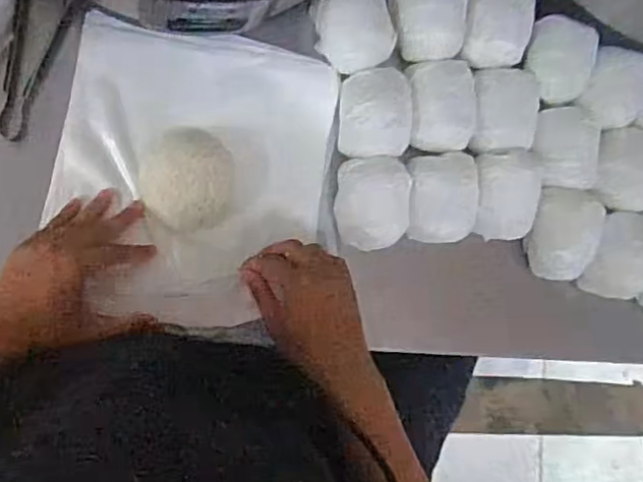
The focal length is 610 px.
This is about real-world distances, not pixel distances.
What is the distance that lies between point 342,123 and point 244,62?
0.113 m

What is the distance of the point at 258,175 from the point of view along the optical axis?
599 millimetres

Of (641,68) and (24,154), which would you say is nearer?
(24,154)

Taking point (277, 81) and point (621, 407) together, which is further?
point (621, 407)

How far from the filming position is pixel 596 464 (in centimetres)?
164.1

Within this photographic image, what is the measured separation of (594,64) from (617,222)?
16.4 centimetres

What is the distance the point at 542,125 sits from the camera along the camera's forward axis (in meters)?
0.658

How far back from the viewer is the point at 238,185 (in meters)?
0.594

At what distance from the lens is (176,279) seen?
1.836ft

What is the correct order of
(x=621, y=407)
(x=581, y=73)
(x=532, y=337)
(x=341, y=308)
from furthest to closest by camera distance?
(x=621, y=407) → (x=532, y=337) → (x=581, y=73) → (x=341, y=308)

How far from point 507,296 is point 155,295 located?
0.427 meters

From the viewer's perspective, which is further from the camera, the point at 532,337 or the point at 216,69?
the point at 532,337

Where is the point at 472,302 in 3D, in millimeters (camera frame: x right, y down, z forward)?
(177, 72, 782)

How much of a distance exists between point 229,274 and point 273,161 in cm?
12.0

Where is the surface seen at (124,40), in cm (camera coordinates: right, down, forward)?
(-18.6, -19.0, 54.9)

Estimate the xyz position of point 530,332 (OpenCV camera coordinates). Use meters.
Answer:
(0.235, 0.103, 0.758)

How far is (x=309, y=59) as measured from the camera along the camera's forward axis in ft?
1.981

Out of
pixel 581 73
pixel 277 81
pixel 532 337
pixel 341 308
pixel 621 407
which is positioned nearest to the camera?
pixel 341 308

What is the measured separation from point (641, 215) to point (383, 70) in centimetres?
31.1

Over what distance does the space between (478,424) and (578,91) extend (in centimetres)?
116.4

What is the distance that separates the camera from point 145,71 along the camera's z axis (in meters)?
0.559

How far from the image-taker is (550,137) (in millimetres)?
659

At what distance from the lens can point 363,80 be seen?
0.597 metres
